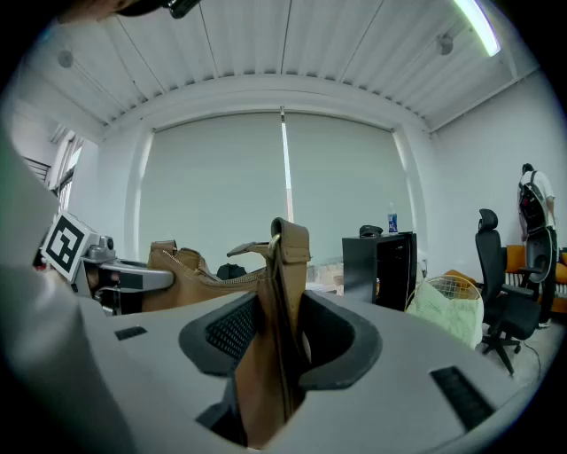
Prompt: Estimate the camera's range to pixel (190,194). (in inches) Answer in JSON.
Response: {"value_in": 46.9}

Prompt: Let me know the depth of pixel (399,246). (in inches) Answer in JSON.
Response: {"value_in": 30.8}

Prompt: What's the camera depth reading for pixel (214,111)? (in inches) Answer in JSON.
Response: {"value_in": 47.1}

